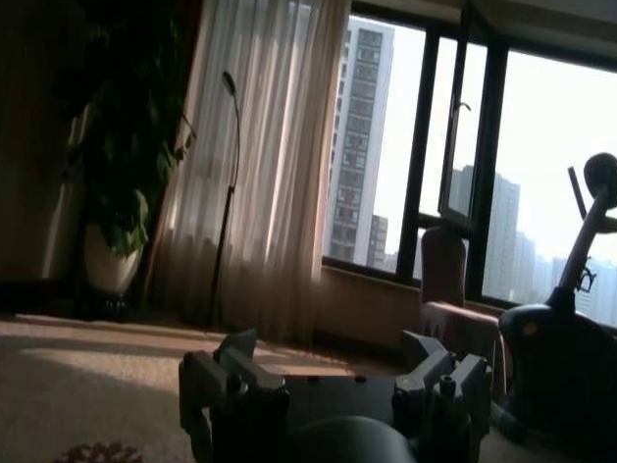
<question>What is the depth value of the surface at x=282, y=168?</question>
<answer>8.4 ft from the camera.</answer>
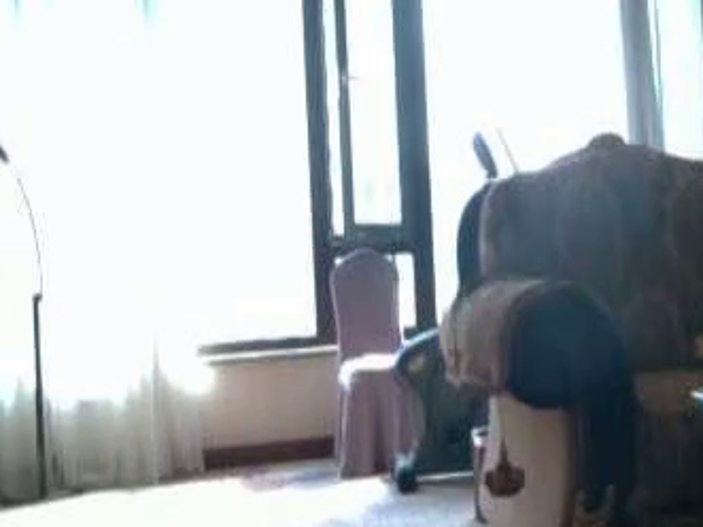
<question>What is the depth value of the surface at x=213, y=245?</question>
<answer>13.7 ft from the camera.</answer>
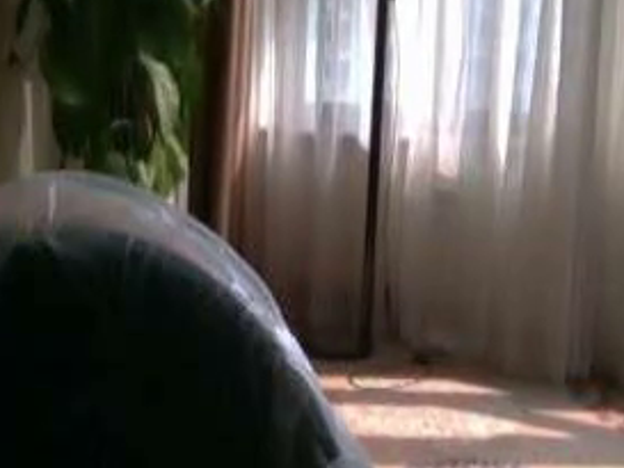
<question>What is the depth value of the surface at x=149, y=97?</question>
<answer>5.9 ft from the camera.</answer>
